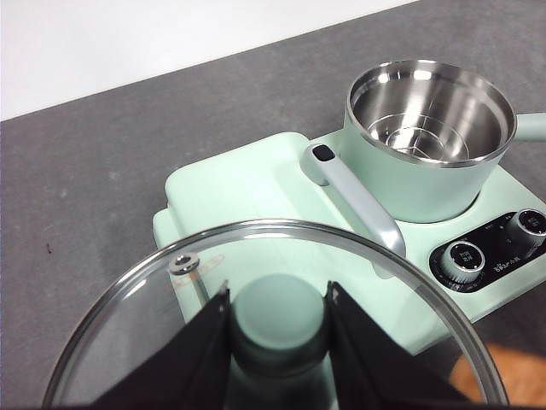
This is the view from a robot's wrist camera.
If I'm looking through this camera, how far away is the chrome handle near x=358, y=201 (mm)?
=> 324 mm
How far off is the spot at x=173, y=175 from whoever took this picture (mm)?
=> 404 mm
Distance from camera to the spot at x=330, y=57: does it exceed 500 mm? Answer yes or no.
=> yes
